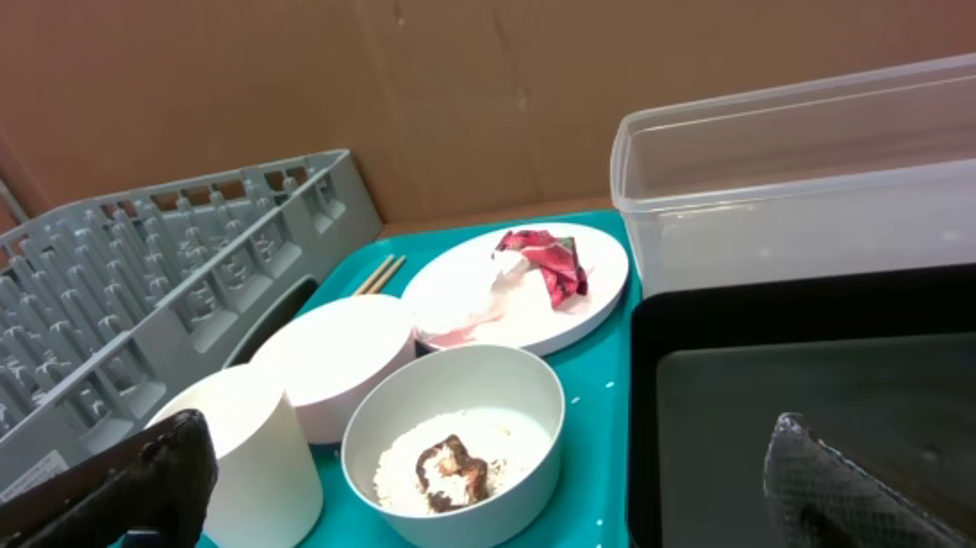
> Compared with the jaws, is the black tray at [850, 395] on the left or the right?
Right.
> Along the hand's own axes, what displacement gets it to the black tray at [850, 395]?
Right 19.4 centimetres, down 13.7 centimetres and forward 17.4 centimetres.
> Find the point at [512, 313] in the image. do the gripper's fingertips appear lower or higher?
Lower.
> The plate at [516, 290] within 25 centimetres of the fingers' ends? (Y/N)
N.
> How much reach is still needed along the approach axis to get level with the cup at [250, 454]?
13.5 centimetres.
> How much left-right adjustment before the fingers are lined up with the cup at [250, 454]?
Left 11.5 centimetres.
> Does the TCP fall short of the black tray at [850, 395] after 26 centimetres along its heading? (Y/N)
N.
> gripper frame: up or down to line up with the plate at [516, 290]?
Down.
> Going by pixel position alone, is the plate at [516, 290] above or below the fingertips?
Above.
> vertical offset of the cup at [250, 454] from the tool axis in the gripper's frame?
Down 14.2 centimetres.
